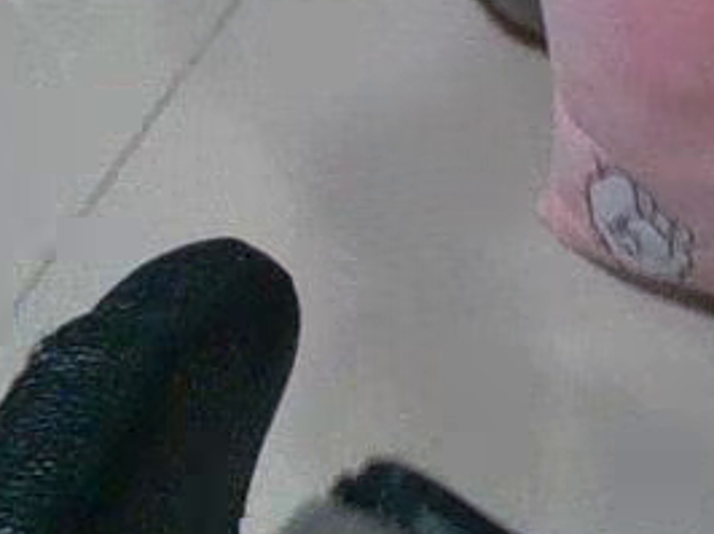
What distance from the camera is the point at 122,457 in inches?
2.83

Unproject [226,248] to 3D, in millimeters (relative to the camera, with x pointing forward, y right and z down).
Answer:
(102, -11, -2)

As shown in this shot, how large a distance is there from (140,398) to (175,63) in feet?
2.879

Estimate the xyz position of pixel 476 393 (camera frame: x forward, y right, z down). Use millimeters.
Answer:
(705, 78, 80)

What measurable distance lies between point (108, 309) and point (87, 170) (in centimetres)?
83.9

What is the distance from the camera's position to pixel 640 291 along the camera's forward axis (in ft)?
2.289

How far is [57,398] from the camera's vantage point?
0.075 m

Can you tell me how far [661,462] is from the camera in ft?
2.108

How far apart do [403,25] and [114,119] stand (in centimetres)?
24.6

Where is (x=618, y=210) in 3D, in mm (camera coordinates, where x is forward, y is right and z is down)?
(651, 160, -34)

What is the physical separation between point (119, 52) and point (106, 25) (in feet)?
0.122

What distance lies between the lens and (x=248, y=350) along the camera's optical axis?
93 millimetres

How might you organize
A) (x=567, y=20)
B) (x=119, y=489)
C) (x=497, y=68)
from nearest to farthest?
(x=119, y=489), (x=567, y=20), (x=497, y=68)

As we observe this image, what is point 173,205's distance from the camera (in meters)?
0.860

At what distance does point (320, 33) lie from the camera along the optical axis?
0.889m

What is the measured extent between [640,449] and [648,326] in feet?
0.263

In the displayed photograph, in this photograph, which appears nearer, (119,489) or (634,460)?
(119,489)

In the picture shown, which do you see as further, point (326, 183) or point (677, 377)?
point (326, 183)

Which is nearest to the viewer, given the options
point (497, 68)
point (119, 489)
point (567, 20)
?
point (119, 489)

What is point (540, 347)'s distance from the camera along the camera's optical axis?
2.303ft

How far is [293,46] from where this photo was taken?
2.928 feet

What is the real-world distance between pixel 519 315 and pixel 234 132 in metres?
0.286

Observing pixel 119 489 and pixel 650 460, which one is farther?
pixel 650 460
